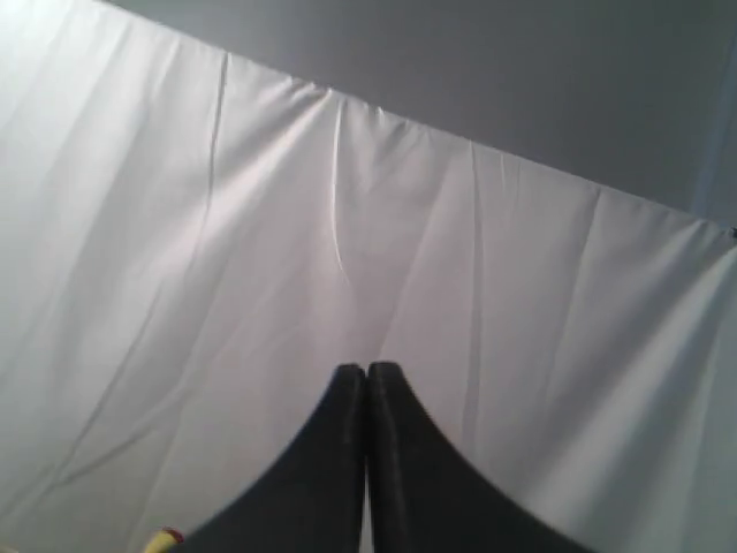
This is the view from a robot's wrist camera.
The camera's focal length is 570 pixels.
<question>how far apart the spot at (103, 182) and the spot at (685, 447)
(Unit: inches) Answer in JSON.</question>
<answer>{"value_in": 40.7}</answer>
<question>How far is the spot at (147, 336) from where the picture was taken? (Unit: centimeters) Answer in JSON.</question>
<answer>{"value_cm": 91.6}</answer>
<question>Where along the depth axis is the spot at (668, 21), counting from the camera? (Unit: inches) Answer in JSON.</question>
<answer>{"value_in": 42.1}</answer>
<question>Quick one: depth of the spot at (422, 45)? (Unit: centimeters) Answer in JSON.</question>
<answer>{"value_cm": 111.9}</answer>
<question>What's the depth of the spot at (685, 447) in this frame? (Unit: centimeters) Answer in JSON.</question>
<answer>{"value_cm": 84.9}</answer>
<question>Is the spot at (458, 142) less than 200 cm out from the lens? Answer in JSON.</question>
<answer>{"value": true}</answer>
